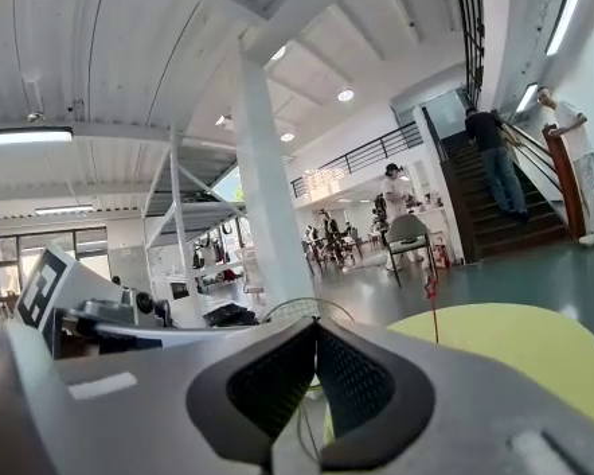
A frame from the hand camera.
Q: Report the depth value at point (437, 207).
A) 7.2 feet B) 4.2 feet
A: A
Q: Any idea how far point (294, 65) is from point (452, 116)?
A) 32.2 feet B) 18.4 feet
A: B
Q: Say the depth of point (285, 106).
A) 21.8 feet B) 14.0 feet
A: A
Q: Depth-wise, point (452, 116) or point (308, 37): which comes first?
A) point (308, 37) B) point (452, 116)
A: A
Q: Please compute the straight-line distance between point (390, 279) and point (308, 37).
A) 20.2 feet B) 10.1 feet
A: A
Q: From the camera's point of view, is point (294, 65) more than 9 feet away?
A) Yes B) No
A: A
